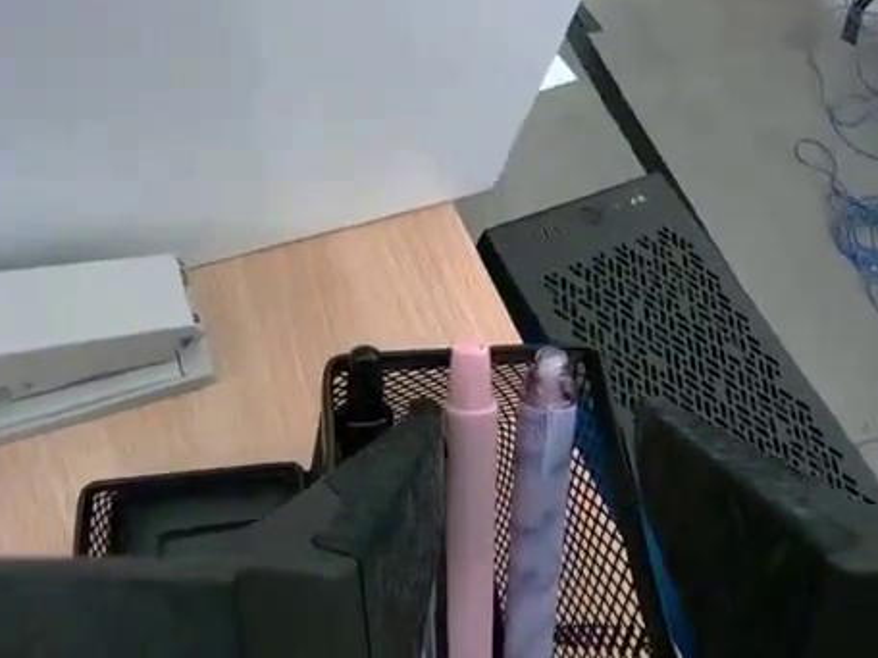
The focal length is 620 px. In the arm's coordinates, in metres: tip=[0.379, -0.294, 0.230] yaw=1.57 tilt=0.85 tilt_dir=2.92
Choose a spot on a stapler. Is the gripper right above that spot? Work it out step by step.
Stapler: pixel (25, 351)
Where the gripper would land: (542, 421)
Error right in the picture ≈ -0.108 m
Error up in the picture ≈ 0.026 m
Picture right, in the arm's axes = (cos(yaw), sin(yaw)) = (cos(1.57), sin(1.57)) = (0.001, 1.000)
Picture up, in the arm's axes = (-sin(yaw), cos(yaw)) = (-1.000, 0.001)
Move = error right × picture right + error up × picture up = -0.108 × (0.001, 1.000) + 0.026 × (-1.000, 0.001) = (-0.026, -0.108) m
New position = tip + move = (0.379, -0.294) + (-0.026, -0.108) = (0.353, -0.402) m
Length of the move = √((-0.026)² + (-0.108)²) = 0.111 m
Lined up (within 0.02 m)? 0.111 ≥ 0.02, so no
